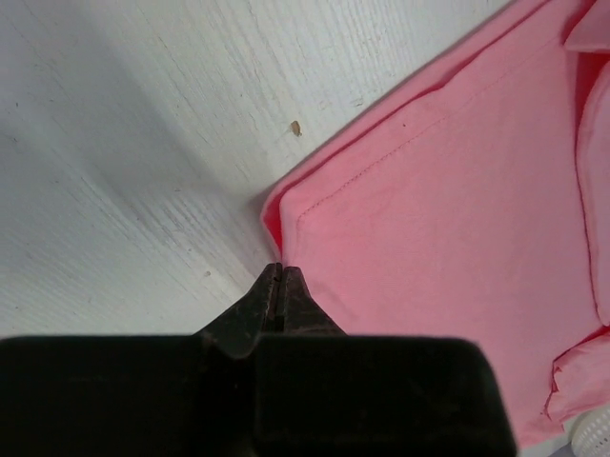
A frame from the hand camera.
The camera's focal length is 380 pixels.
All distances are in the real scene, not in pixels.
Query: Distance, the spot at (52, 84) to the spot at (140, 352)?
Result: 11.9cm
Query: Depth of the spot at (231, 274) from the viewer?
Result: 18.4cm
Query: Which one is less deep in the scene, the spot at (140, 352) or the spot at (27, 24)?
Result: The spot at (140, 352)
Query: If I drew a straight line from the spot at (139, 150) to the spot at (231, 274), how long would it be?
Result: 7.4cm
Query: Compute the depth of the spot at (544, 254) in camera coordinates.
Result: 27.8cm
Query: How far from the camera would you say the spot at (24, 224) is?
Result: 13.7cm
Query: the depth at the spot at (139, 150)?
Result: 13.7cm
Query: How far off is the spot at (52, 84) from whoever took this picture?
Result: 11.7cm
